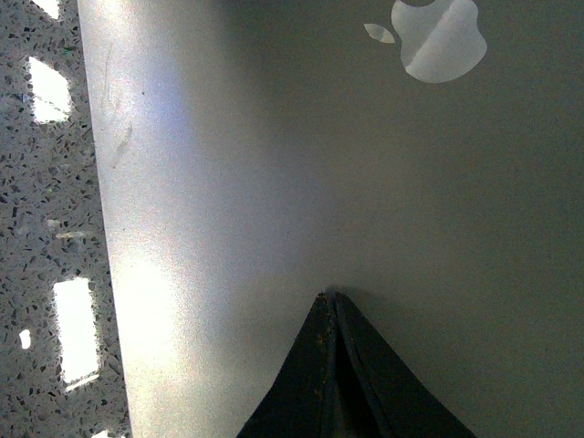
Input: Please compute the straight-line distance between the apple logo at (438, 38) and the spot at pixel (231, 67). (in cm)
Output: approx. 6.2 cm
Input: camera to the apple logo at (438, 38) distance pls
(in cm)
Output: approx. 10.6 cm
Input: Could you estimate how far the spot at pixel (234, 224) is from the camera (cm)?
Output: approx. 10.3 cm
